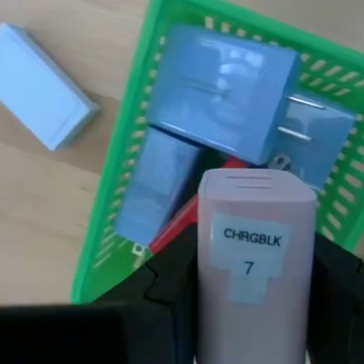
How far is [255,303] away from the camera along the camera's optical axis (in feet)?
0.233

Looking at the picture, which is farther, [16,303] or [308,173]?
[16,303]

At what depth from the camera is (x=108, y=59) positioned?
190mm

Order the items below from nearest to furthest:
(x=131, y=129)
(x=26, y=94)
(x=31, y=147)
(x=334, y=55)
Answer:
(x=334, y=55) → (x=131, y=129) → (x=26, y=94) → (x=31, y=147)

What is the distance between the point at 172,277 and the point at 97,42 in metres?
0.161

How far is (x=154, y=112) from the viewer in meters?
0.141

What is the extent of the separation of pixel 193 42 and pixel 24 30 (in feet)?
0.378

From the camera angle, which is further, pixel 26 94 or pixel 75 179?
pixel 75 179

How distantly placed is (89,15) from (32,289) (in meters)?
0.184

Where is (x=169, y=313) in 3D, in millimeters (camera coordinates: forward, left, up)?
(59, 2, -23)

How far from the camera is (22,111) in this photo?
190mm

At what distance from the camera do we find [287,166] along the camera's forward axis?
158mm

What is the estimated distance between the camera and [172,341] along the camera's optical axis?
0.062m

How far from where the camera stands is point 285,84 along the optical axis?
0.124m

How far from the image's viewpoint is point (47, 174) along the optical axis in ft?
0.706

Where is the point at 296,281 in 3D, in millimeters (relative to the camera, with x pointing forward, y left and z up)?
(70, -25, -22)
